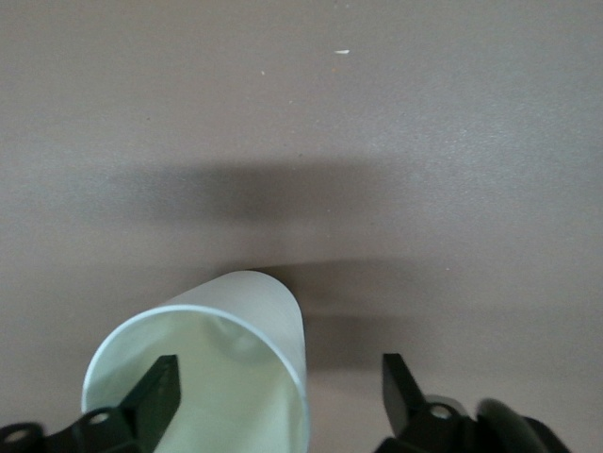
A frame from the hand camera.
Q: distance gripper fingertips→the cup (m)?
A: 0.025
